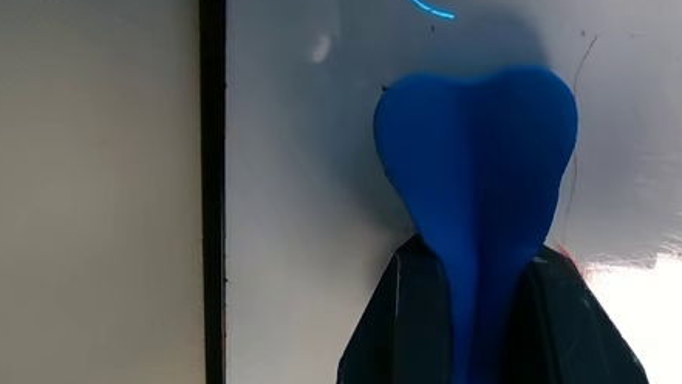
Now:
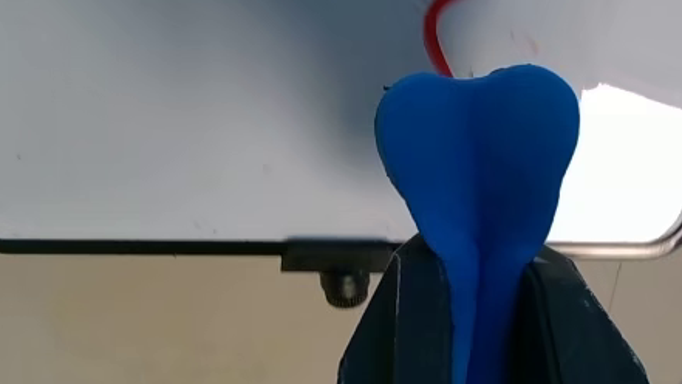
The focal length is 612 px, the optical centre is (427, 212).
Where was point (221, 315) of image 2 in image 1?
out of view
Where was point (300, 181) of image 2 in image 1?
out of view
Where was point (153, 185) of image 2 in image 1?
out of view
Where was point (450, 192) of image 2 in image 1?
moved
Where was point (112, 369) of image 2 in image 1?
out of view
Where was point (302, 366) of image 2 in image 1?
out of view
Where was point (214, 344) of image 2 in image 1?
out of view
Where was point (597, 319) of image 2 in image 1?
on the gripper
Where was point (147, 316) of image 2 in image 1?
out of view
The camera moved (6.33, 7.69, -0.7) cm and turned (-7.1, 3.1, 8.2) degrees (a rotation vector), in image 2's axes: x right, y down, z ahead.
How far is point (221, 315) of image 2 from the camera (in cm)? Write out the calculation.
Match in image 1: out of view, so can't triangulate
Depth: about 23.3 cm
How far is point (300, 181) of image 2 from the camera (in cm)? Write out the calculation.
Match in image 1: out of view, so can't triangulate
Depth: about 18.4 cm
